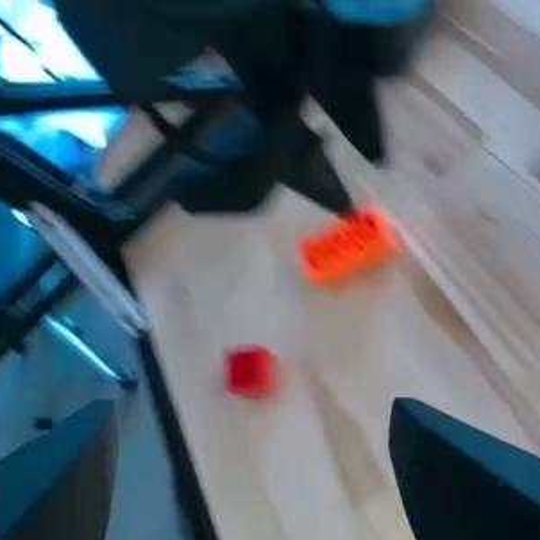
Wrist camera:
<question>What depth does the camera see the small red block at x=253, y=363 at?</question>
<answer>The depth is 43.5 cm.</answer>
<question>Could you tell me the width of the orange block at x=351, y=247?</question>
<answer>Something like 3.9 cm.</answer>
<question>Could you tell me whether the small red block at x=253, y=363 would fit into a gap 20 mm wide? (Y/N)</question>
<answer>N</answer>
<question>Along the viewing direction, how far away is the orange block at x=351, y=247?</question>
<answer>About 42.1 cm from the camera.</answer>
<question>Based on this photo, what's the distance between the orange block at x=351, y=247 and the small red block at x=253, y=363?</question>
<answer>Approximately 11.1 cm.</answer>
